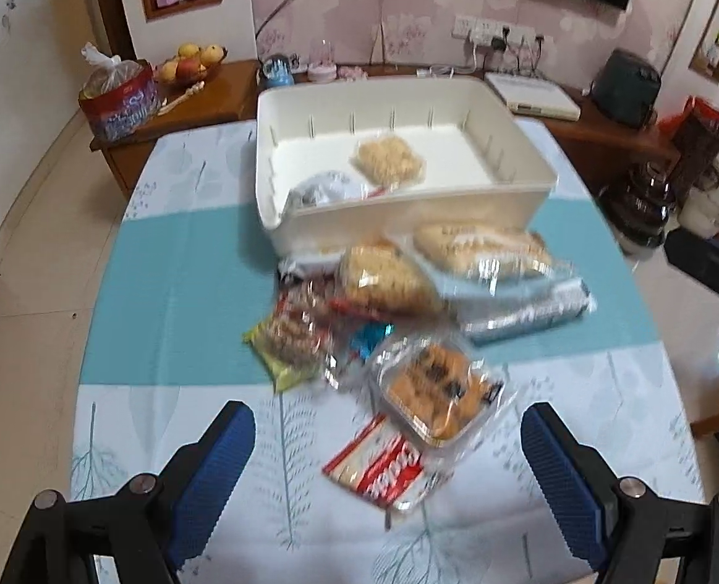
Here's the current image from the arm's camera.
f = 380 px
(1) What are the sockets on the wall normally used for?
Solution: They are used to supply electricity to plugged-in devices.
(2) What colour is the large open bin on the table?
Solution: The bin is off-white.
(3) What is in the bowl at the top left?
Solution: Fruit
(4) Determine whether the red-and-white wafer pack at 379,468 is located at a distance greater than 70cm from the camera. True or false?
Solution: false
